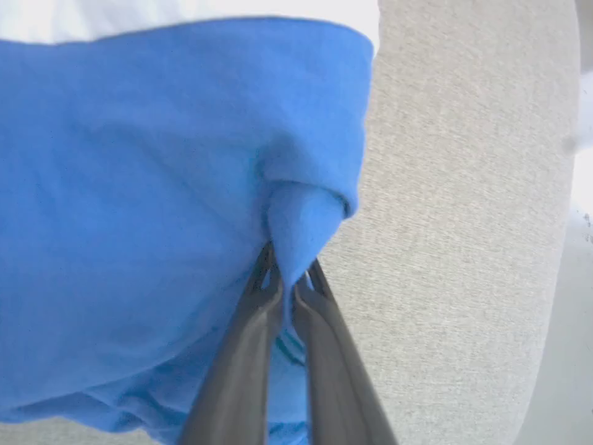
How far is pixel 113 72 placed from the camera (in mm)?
103

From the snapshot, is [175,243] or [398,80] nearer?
[175,243]

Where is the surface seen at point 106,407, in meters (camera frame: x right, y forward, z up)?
(-0.076, 0.115, -0.074)

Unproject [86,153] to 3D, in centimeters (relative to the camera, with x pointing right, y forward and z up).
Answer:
(-7.4, 10.1, 2.4)

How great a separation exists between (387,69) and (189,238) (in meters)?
0.14

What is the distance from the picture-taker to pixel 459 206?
0.622 feet

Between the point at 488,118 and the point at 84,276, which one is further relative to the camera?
the point at 488,118

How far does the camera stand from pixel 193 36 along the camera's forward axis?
0.10 m

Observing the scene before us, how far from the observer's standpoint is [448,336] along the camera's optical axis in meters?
0.20

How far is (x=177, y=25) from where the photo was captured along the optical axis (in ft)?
0.34

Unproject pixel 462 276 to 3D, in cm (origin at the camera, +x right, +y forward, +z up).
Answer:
(10.2, 19.5, -3.4)

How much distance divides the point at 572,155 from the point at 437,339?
0.19 m

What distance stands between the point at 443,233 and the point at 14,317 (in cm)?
20.6

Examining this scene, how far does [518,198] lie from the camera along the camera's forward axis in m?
0.21

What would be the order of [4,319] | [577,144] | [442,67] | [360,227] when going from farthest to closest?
[577,144]
[442,67]
[360,227]
[4,319]

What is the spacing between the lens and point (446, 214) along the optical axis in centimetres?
18.6

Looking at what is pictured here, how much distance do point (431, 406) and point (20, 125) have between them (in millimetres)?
257

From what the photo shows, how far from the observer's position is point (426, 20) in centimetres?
18.5

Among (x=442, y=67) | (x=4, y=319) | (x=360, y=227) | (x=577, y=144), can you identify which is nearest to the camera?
(x=4, y=319)

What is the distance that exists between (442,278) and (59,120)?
0.669 ft

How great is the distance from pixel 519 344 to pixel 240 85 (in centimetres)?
26.3

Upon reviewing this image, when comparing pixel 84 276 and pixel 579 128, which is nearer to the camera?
pixel 84 276

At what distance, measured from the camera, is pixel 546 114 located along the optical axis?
22.9 centimetres
